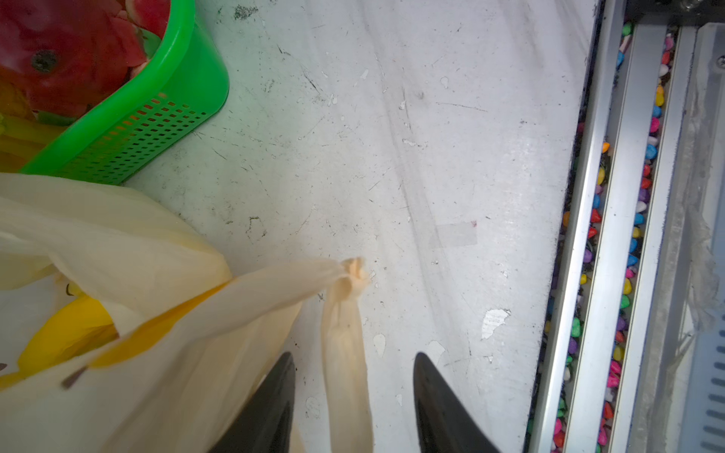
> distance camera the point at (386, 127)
About 237 mm.
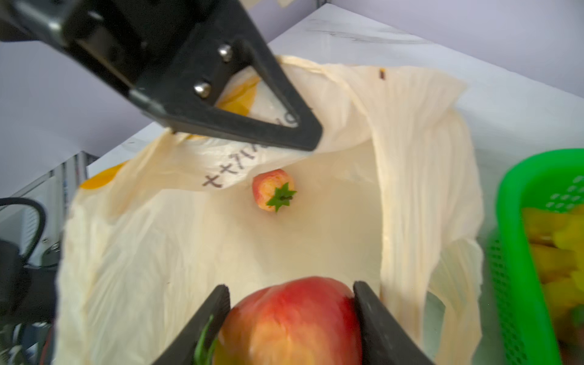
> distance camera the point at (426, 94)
About 121 mm.
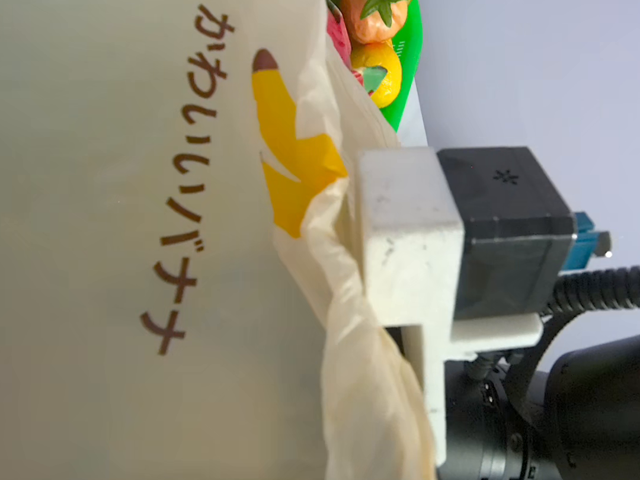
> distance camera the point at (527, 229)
About 72 mm.
